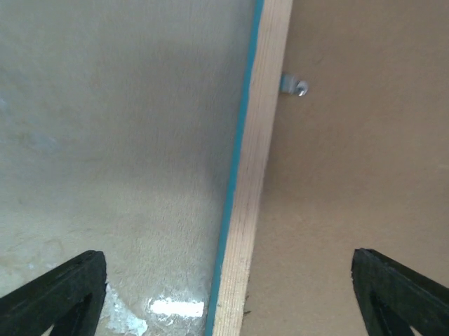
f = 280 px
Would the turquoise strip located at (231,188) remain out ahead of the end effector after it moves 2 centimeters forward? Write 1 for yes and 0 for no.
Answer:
1
